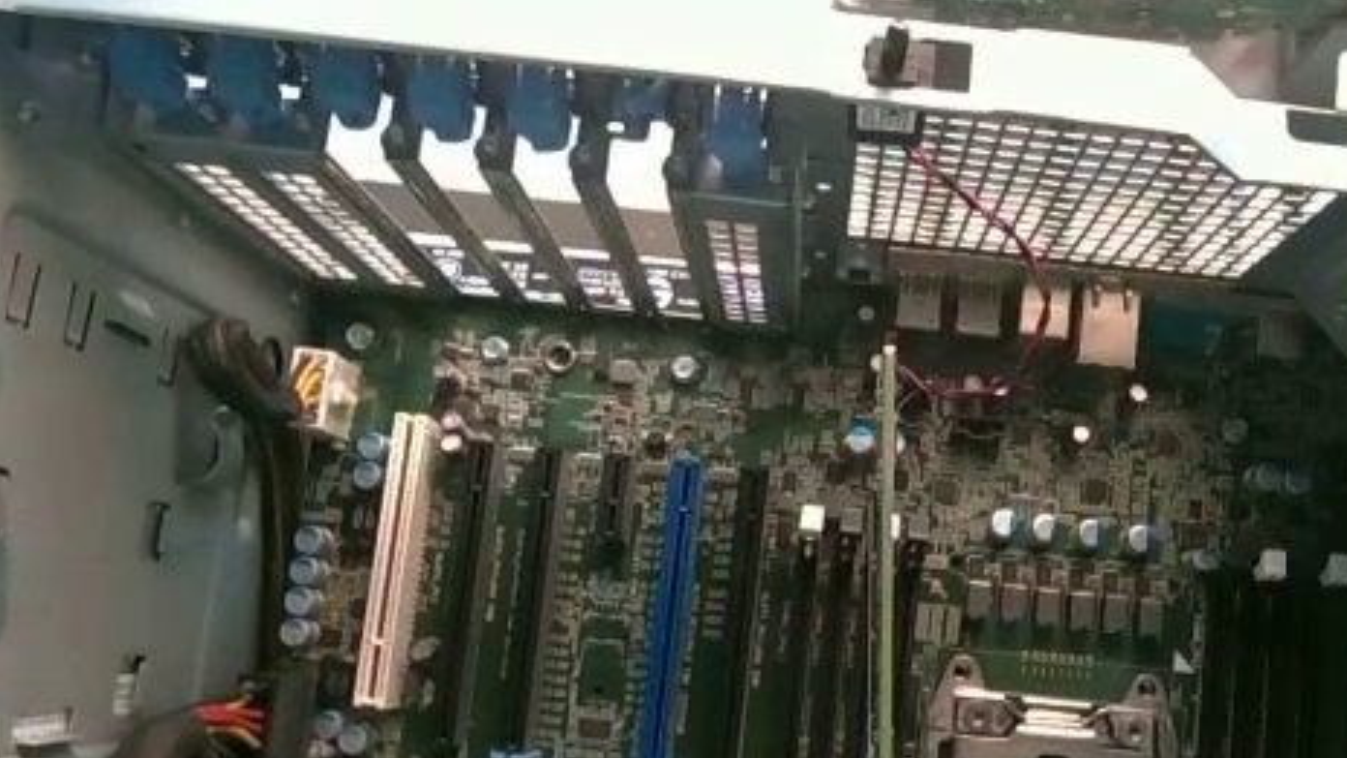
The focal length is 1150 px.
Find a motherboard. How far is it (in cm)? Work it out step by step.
Location: (582, 599)
Opposite edges: (313, 743), (1320, 731)
Span in pixels = √((1320 - 313)² + (743 - 731)²) = 1007 px
Physical span ≈ 29.8 cm
Distance from the camera = focal length × physical span / span in pixels = 1150 × 29.8 / 1007 = 34.0 cm
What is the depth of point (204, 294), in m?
0.295
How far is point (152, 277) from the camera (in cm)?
27.2
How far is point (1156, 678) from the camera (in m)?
0.345
